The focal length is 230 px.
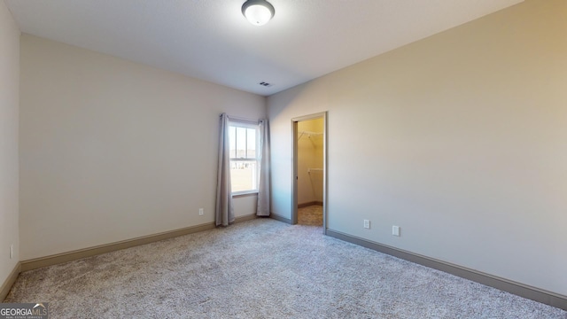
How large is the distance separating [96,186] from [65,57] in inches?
65.3

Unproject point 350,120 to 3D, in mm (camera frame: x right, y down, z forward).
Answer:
(1039, -599, 3604)

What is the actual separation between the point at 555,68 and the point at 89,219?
17.3 feet

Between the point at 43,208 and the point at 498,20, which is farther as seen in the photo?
the point at 43,208

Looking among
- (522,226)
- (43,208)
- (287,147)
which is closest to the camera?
(522,226)

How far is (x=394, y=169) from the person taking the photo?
309 cm

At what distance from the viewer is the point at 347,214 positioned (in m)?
3.62

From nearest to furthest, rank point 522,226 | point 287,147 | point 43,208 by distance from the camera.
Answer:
point 522,226
point 43,208
point 287,147

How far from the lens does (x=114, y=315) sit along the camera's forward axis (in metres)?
1.89

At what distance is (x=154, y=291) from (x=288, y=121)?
3.39 metres

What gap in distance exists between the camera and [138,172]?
136 inches

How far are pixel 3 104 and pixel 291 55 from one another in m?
3.03

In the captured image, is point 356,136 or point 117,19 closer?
point 117,19

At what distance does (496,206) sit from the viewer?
2318 mm

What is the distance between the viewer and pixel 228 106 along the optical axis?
4.51m

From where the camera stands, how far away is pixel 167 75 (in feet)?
12.3

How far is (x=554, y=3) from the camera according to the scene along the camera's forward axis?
2.03m

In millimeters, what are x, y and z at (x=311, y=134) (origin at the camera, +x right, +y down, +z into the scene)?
(745, -674, 6191)

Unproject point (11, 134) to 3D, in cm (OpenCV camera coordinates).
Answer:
(-278, -26, 237)

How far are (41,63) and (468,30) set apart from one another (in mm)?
4829

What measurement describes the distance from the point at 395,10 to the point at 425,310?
274 centimetres

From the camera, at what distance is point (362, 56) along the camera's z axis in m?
3.25

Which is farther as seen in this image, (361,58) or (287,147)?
(287,147)
